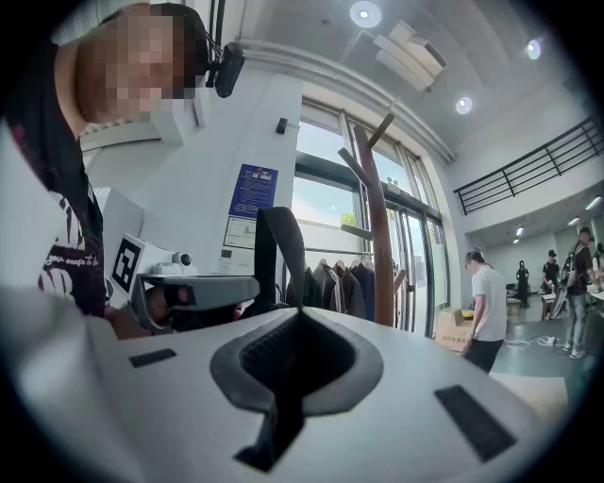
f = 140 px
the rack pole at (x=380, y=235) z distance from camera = 229 mm
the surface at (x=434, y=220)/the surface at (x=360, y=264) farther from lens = The surface at (x=434, y=220)
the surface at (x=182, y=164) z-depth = 870 mm
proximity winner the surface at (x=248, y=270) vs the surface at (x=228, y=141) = The surface at (x=248, y=270)
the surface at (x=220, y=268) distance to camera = 814 mm
